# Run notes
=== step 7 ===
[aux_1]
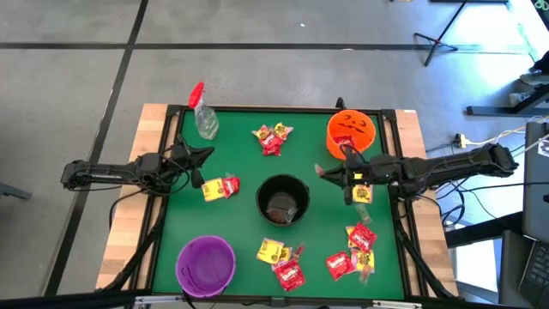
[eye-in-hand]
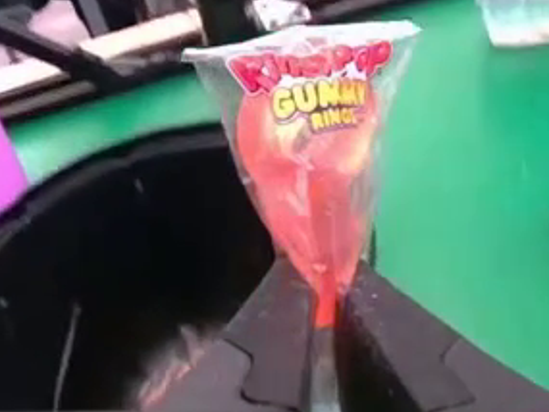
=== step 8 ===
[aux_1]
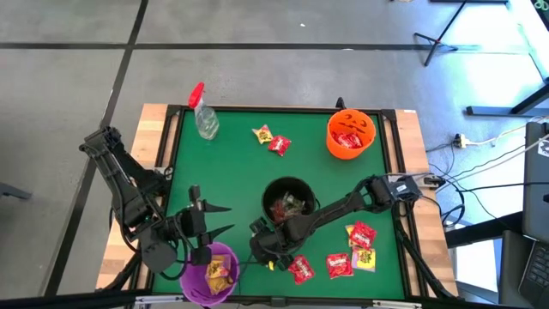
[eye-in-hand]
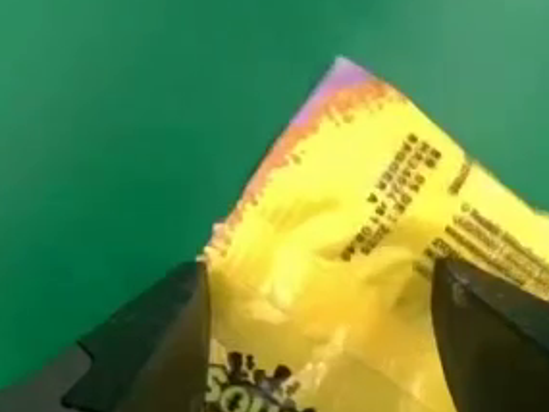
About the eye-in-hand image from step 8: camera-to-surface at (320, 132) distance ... 4.2 inches
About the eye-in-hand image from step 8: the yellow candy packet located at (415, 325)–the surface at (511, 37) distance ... 2.2 inches
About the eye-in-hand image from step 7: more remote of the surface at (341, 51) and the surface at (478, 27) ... the surface at (478, 27)
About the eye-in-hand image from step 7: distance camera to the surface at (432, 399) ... 2.5 inches
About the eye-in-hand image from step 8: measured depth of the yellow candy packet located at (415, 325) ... 4.2 inches
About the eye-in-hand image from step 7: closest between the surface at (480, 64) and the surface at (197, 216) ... the surface at (197, 216)
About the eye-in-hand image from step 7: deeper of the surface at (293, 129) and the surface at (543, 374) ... the surface at (543, 374)
